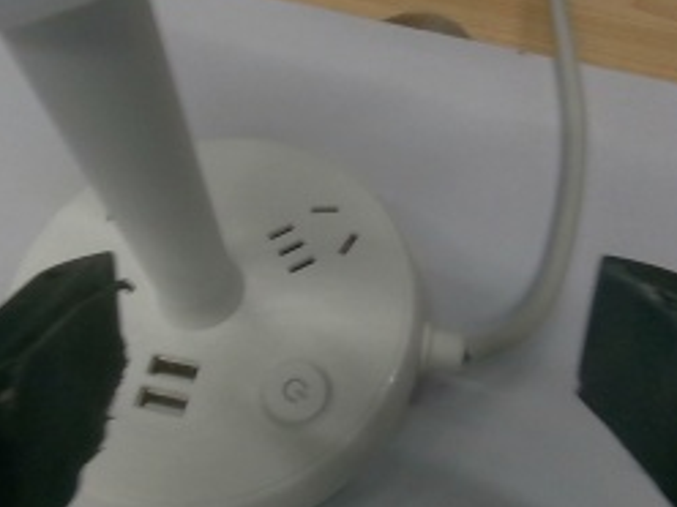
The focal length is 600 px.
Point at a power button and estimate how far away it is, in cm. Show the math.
Position in the image: (293, 391)
Edges: (263, 391), (328, 391)
Size in the image = 328 - 263 = 65 px
Actual size ≈ 1.6 cm
Distance = focal length * actual size / size in the image = 600 * 1.6 / 65 = 14.8 cm
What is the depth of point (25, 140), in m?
0.244
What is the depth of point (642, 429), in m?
0.081
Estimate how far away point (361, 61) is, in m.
0.248
